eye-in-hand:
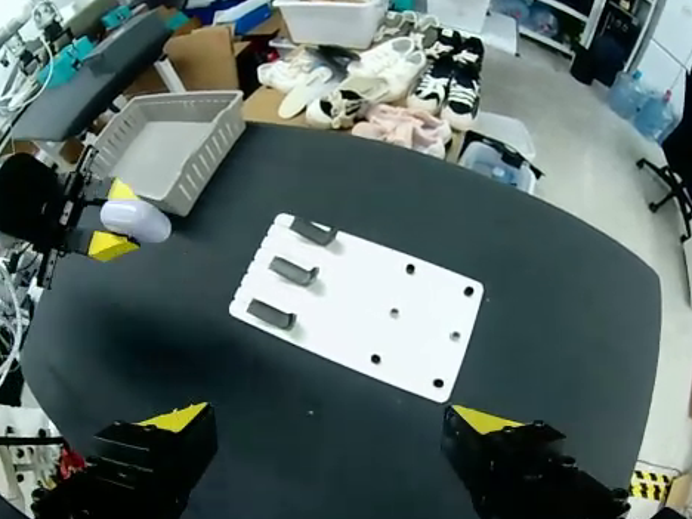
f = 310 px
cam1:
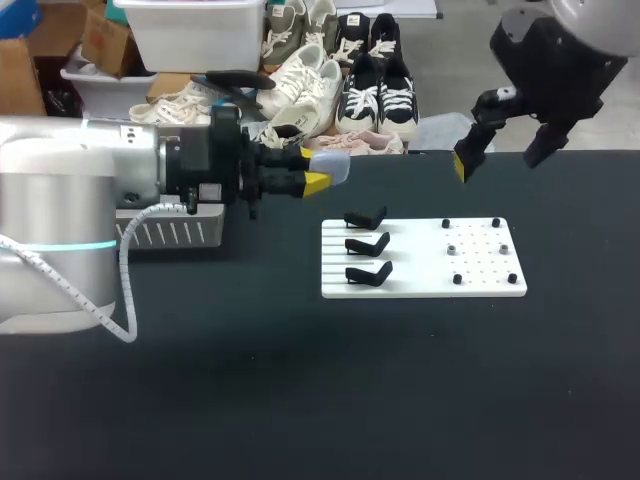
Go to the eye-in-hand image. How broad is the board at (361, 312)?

About 15.9 centimetres.

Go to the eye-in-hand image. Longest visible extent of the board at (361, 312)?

Looks like 29.8 centimetres.

